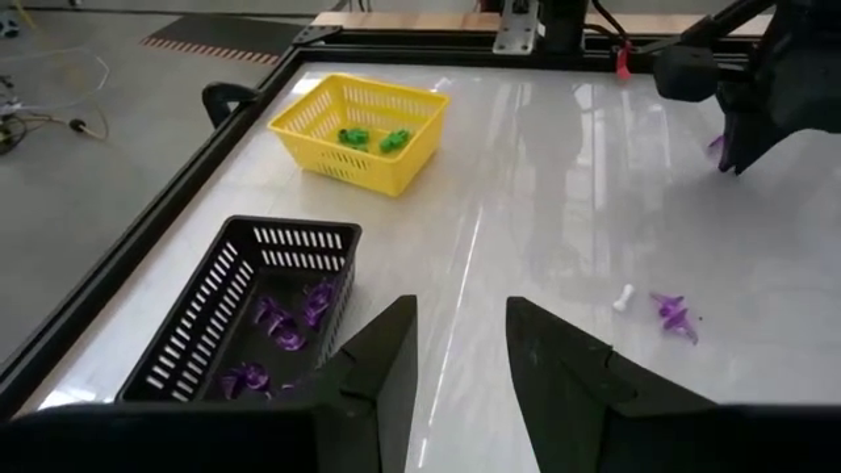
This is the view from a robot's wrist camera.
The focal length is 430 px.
Getting the TCP in line with the yellow basket @ (x=351, y=103) takes 9 cm left and 4 cm up.
The along-axis distance from the fingertips to the black basket @ (x=272, y=255) works out to 23 cm.
Only counting the approach direction, the yellow basket @ (x=351, y=103) is forward of the fingertip plane by 41 cm.
Taken left-right from the claw, the black basket @ (x=272, y=255) is located 14 cm left.
